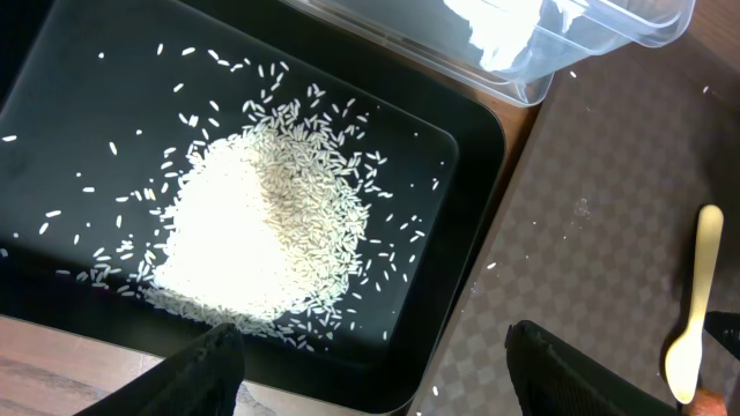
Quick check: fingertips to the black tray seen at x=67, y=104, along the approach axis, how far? About 13.2 cm, forward only.
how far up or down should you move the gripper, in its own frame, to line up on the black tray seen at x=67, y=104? The gripper should go 3.4 cm up.
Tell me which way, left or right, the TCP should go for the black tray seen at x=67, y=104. For the black tray seen at x=67, y=104, it's left.
